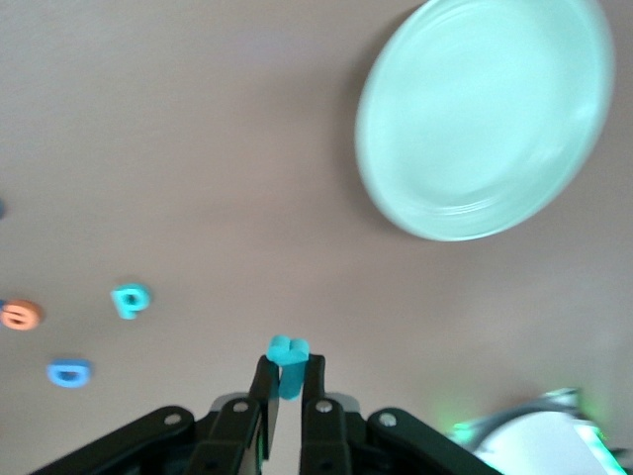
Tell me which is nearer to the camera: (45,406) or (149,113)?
(149,113)

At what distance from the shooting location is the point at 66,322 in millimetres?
341

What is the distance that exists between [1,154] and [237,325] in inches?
9.06

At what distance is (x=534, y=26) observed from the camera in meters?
0.28

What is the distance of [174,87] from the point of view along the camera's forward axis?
268 mm

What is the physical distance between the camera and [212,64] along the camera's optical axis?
266mm

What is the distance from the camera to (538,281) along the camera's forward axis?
0.41 m

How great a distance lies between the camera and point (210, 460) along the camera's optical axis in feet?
0.29

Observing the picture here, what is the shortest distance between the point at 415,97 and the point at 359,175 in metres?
0.07

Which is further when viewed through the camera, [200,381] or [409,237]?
[200,381]

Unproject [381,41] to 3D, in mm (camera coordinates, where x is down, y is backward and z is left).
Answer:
(-144, -276, -45)

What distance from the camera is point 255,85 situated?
0.28 m

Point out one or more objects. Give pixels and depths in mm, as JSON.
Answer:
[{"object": "green plate", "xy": [485, 120], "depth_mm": 315}]

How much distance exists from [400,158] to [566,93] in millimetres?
148

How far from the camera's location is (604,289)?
0.44 m

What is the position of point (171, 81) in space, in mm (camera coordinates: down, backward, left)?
(-110, -266, 103)

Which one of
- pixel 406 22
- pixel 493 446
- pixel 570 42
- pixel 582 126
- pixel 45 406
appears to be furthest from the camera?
pixel 493 446

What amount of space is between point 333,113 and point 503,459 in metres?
0.49
